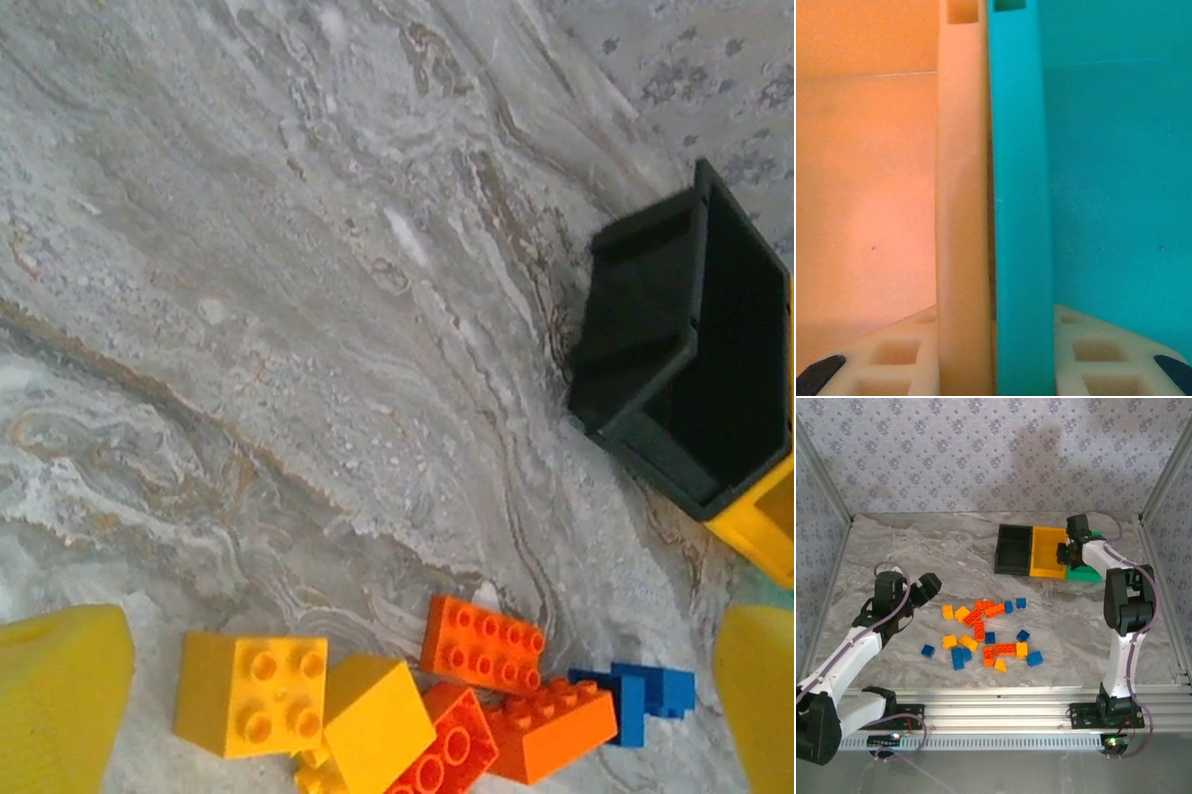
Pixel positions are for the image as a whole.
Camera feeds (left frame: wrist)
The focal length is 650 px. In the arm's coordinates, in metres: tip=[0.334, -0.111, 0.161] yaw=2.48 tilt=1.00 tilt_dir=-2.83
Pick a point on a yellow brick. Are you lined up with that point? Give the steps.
Yellow brick: pixel (257, 692)
Spot straight below the gripper: (109, 627)
Gap right in the picture ≈ 0.032 m
Gap up in the picture ≈ -0.017 m
Picture right, in the arm's axes = (cos(yaw), sin(yaw)) = (cos(2.48), sin(2.48)) = (-0.789, 0.614)
Picture up, in the arm's axes = (-sin(yaw), cos(yaw)) = (-0.614, -0.789)
Move = gap right × picture right + gap up × picture up = 0.032 × (-0.789, 0.614) + (-0.017) × (-0.614, -0.789) = (-0.015, 0.033) m
Target = tip + move = (0.334, -0.111) + (-0.015, 0.033) = (0.319, -0.078) m
Length of the move = √((-0.015)² + 0.033²) = 0.036 m
Lined up (within 0.02 m)? 0.036 ≥ 0.02, so no
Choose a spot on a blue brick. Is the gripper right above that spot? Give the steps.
Blue brick: pixel (654, 687)
Spot straight below the gripper: (109, 627)
Gap right in the picture ≈ 0.261 m
Gap up in the picture ≈ -0.031 m
Picture right, in the arm's axes = (cos(yaw), sin(yaw)) = (cos(2.48), sin(2.48)) = (-0.789, 0.614)
Picture up, in the arm's axes = (-sin(yaw), cos(yaw)) = (-0.614, -0.789)
Move = gap right × picture right + gap up × picture up = 0.261 × (-0.789, 0.614) + (-0.031) × (-0.614, -0.789) = (-0.187, 0.185) m
Target = tip + move = (0.334, -0.111) + (-0.187, 0.185) = (0.147, 0.074) m
Length of the move = √((-0.187)² + 0.185²) = 0.263 m
Lined up (within 0.02 m)? 0.263 ≥ 0.02, so no
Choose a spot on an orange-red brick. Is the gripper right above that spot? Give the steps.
Orange-red brick: pixel (483, 642)
Spot straight below the gripper: (109, 627)
Gap right in the picture ≈ 0.154 m
Gap up in the picture ≈ -0.008 m
Picture right, in the arm's axes = (cos(yaw), sin(yaw)) = (cos(2.48), sin(2.48)) = (-0.789, 0.614)
Picture up, in the arm's axes = (-sin(yaw), cos(yaw)) = (-0.614, -0.789)
Move = gap right × picture right + gap up × picture up = 0.154 × (-0.789, 0.614) + (-0.008) × (-0.614, -0.789) = (-0.117, 0.101) m
Target = tip + move = (0.334, -0.111) + (-0.117, 0.101) = (0.217, -0.010) m
Length of the move = √((-0.117)² + 0.101²) = 0.155 m
Lined up (within 0.02 m)? 0.155 ≥ 0.02, so no
